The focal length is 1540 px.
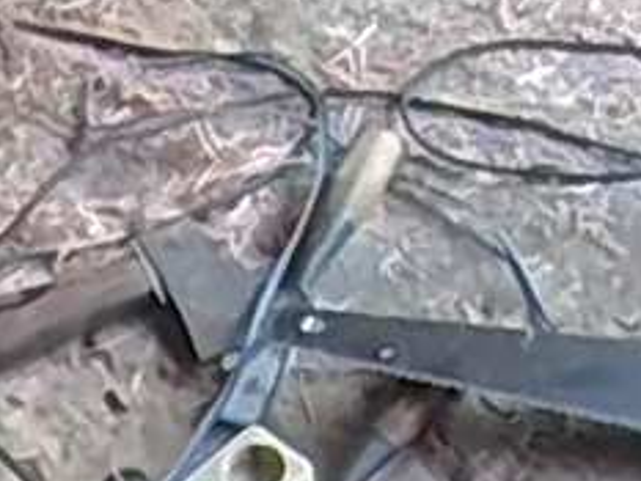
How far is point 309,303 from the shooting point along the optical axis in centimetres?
106.2

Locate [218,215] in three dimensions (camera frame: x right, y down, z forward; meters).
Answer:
(-0.076, -0.018, 1.162)

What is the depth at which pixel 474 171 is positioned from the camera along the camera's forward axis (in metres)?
1.18

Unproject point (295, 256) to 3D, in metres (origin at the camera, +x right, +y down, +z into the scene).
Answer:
(-0.017, 0.012, 1.103)

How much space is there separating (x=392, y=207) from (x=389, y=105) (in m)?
0.11

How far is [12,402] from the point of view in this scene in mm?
1040

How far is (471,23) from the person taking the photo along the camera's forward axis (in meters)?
1.32

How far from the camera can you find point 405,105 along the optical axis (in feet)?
4.05

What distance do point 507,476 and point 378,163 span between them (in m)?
0.28

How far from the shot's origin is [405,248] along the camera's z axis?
1.13 m

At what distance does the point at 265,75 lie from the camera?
4.181 ft

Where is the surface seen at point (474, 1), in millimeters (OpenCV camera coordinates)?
(134, -207, 1335)

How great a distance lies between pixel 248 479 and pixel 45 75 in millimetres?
469

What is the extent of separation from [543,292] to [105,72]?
421 mm

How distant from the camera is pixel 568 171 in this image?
45.96 inches

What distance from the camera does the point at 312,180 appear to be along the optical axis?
3.840 feet
